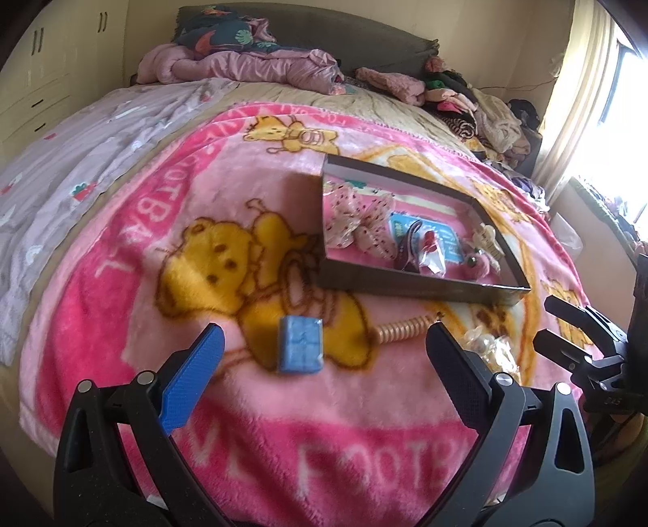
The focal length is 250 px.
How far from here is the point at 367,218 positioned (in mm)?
287

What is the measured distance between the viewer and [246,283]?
0.216 meters

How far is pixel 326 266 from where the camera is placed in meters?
0.218

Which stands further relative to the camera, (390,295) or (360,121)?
(360,121)

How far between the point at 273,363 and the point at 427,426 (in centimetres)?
14.5

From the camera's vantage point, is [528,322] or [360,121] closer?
[528,322]

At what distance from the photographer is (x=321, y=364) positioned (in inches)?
6.63

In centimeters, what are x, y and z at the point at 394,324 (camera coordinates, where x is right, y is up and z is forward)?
(6.3, -5.9, 21.1)

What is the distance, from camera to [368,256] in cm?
26.9

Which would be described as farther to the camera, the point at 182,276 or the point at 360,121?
the point at 360,121

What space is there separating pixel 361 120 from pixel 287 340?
726 millimetres

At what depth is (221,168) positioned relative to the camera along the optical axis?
0.341 meters

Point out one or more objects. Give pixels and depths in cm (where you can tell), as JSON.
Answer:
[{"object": "beige spiral hair tie", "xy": [401, 329]}, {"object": "pink bear blanket", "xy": [202, 251], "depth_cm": 23.8}, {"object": "bundled quilt", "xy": [243, 67], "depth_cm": 93.2}, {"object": "shallow dark tray", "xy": [421, 290], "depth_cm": 24.1}, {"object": "blue box", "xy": [300, 344], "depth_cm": 17.3}]

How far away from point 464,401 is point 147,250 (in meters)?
0.271

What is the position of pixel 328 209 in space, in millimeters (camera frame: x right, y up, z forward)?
(6, 56, 282)

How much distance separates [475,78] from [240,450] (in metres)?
2.727

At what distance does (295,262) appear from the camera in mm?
253

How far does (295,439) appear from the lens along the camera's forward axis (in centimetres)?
14.1
